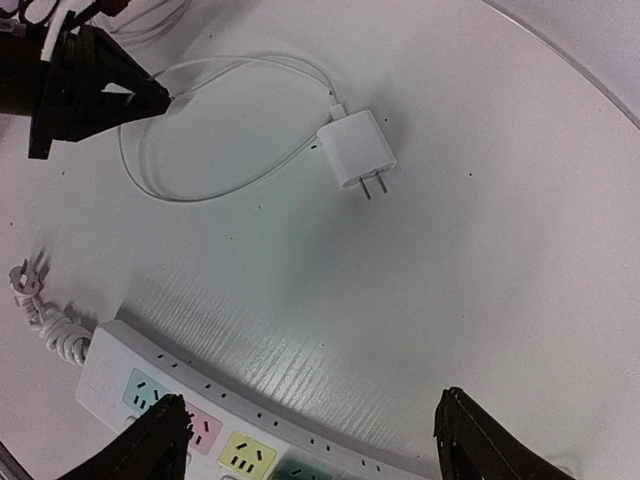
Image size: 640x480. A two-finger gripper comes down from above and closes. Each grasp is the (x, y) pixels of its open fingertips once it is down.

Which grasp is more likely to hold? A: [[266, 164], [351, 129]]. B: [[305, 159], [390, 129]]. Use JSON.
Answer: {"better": "B", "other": "finger_hits_object"}

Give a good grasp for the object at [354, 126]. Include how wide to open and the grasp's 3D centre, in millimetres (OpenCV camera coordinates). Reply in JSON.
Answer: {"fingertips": [[314, 171], [392, 139]], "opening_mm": 64, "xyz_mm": [30, -63, 245]}

